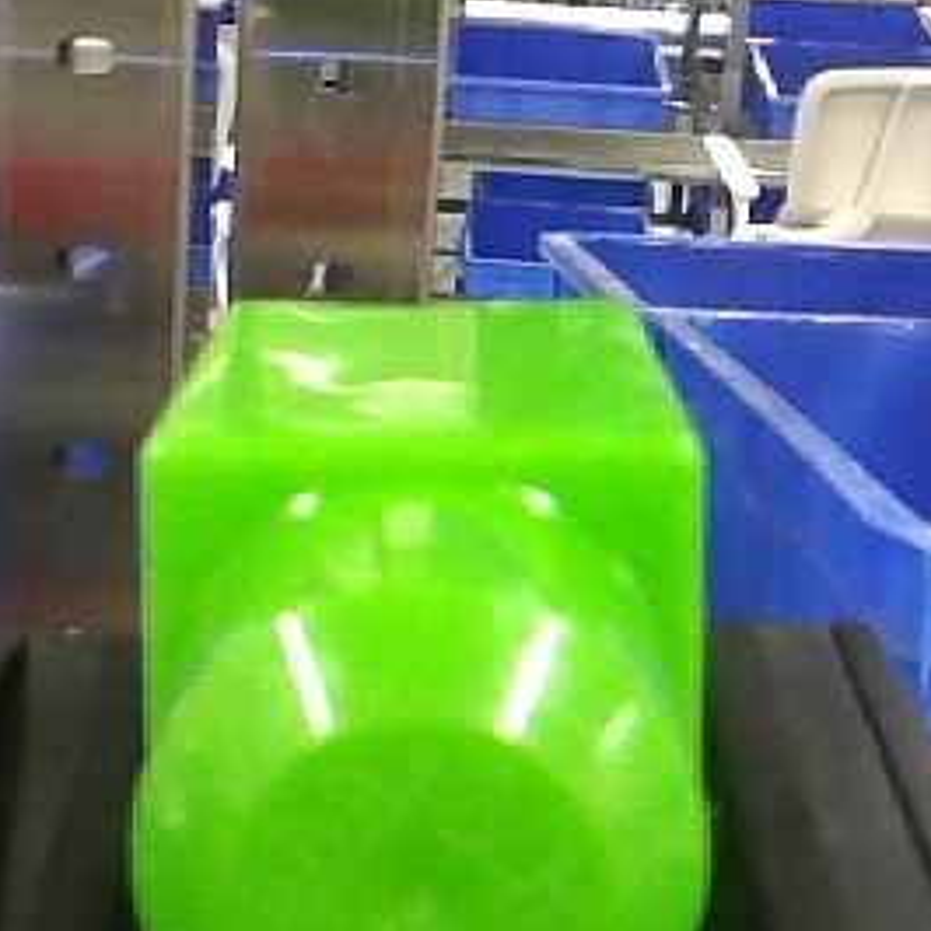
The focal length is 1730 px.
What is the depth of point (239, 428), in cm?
9.6
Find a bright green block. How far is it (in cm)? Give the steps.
Pixel: (425, 817)
Endpoints: (152, 735), (698, 735)
Size in pixels = 698 - 152 = 546 px
Physical size ≈ 2.8 cm
Depth = focal length * physical size / size in pixels = 1730 * 2.8 / 546 = 8.9 cm
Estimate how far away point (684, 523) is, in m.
0.096
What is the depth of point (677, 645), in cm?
9.4
